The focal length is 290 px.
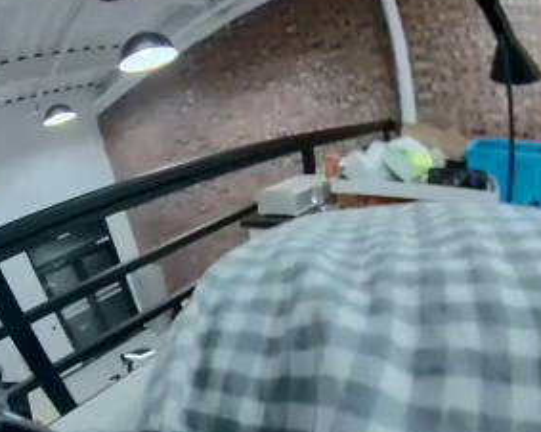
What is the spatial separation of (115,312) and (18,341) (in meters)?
6.486

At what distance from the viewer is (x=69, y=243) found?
5353 millimetres

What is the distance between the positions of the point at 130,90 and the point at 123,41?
3.151 ft

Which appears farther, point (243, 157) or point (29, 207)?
point (29, 207)

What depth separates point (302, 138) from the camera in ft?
4.730

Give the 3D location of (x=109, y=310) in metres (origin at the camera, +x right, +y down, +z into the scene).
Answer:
(-3.682, 2.132, 5.767)

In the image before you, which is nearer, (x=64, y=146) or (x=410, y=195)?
(x=410, y=195)

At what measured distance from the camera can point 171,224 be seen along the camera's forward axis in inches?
213.51

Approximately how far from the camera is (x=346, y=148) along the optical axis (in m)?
3.084

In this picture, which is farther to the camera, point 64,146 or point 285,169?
point 64,146

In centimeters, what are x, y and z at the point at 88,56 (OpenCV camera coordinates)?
(-255.9, -270.5, 388.1)

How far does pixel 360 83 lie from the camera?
2.804 m

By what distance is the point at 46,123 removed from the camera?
3848 millimetres

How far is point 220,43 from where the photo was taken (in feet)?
11.535

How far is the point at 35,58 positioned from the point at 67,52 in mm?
527

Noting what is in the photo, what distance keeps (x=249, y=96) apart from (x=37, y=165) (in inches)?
172.21

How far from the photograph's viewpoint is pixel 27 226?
20.08 inches
